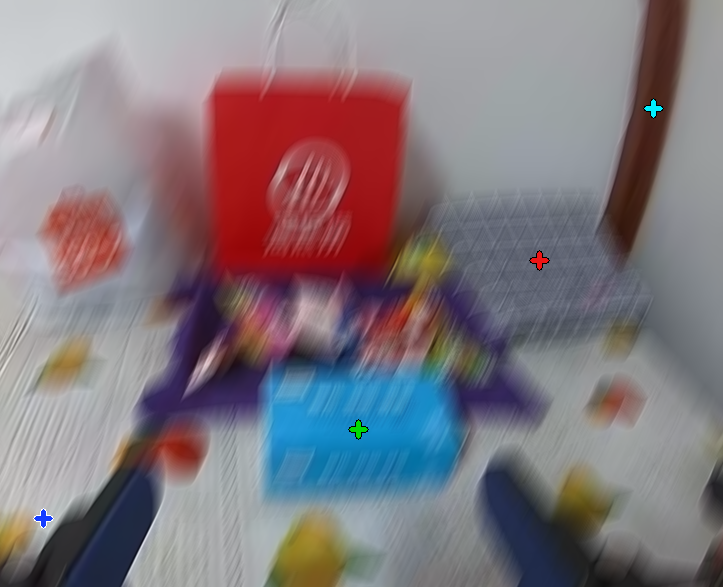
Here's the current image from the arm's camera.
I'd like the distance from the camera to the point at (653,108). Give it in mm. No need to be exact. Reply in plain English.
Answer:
Relative to the camera, the point at (653,108) sits at a depth of 637 millimetres.
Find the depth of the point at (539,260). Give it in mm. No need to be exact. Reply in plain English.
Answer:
The depth of the point at (539,260) is 665 millimetres.
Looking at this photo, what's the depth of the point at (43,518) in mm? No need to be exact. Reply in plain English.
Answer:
The depth of the point at (43,518) is 269 millimetres.
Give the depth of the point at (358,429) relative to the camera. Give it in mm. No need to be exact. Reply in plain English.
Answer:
Looking through the camera, the point at (358,429) is about 332 millimetres away.
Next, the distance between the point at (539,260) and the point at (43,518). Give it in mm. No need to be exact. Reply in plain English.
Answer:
distance from the point at (539,260) to the point at (43,518) is roughly 690 millimetres
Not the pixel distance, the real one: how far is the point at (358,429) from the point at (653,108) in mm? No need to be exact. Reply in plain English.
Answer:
The actual distance between the point at (358,429) and the point at (653,108) is close to 729 millimetres.
